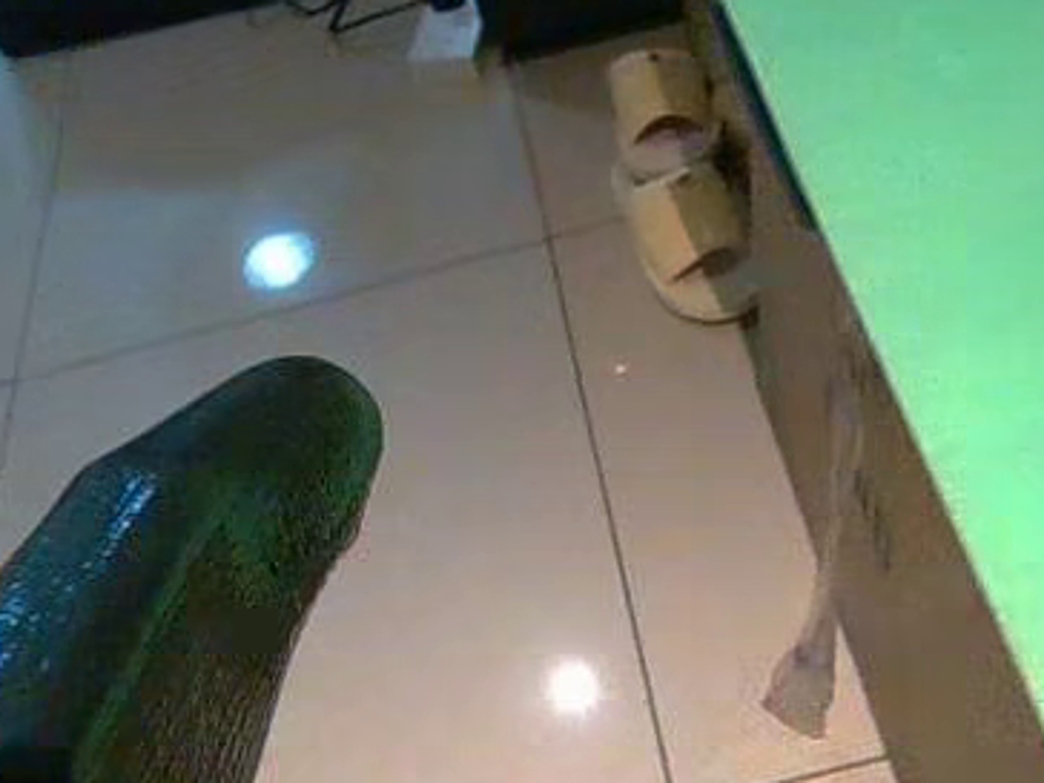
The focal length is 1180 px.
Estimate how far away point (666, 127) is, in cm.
106.3
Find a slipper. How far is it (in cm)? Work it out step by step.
Location: (686, 219)
Opposite edges: (666, 177), (721, 322)
Apparent size = √((721 - 666)² + (322 - 177)²) = 155 px
Physical size ≈ 13.5 cm
Distance = focal length × physical size / apparent size = 1180 × 13.5 / 155 = 102.8 cm
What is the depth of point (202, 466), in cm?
7.9
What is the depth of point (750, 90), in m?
0.380
